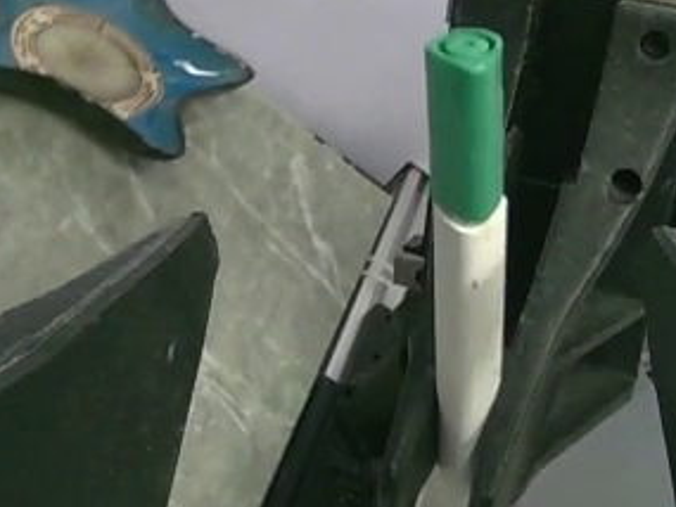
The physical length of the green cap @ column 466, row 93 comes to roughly 3 cm.
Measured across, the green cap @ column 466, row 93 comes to 1 cm.
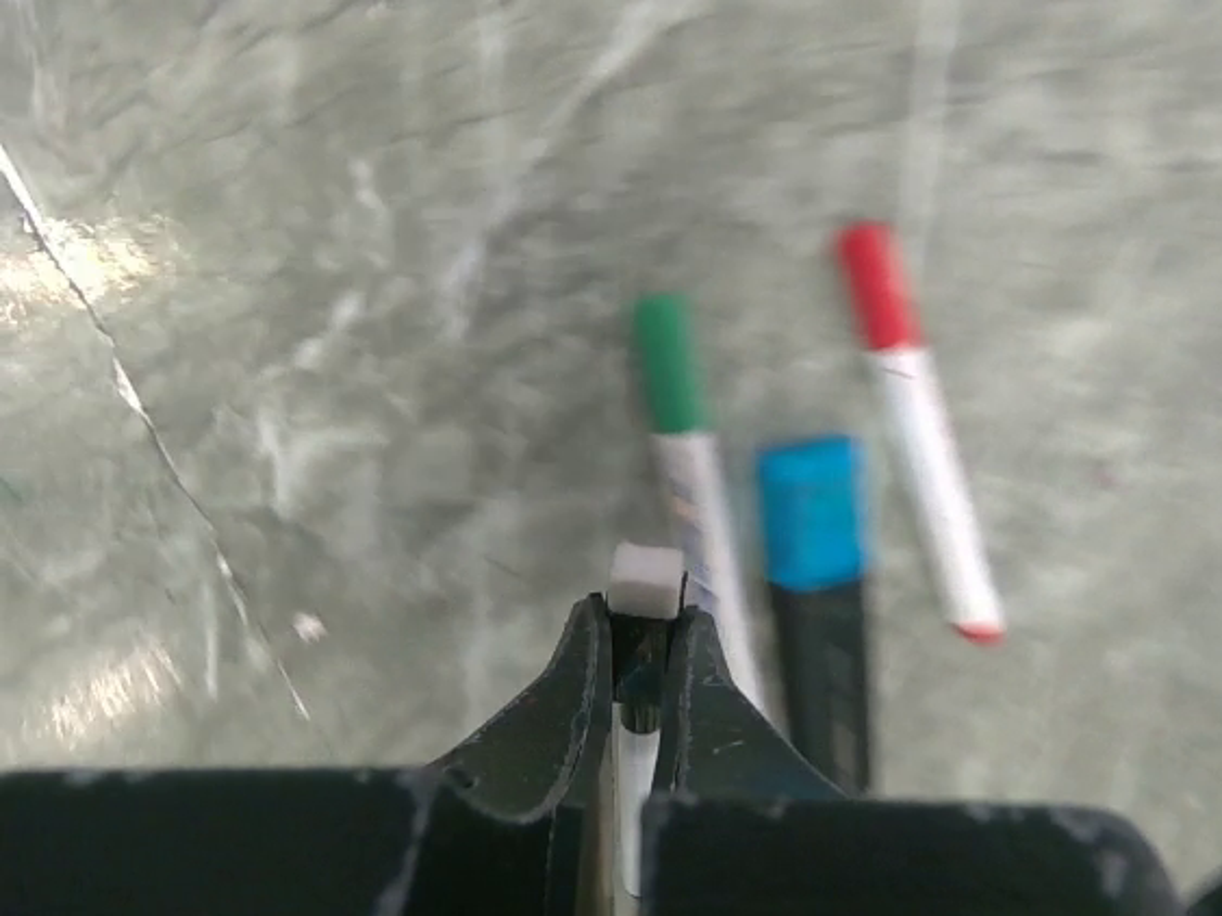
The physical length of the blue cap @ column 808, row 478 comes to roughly 4 cm.
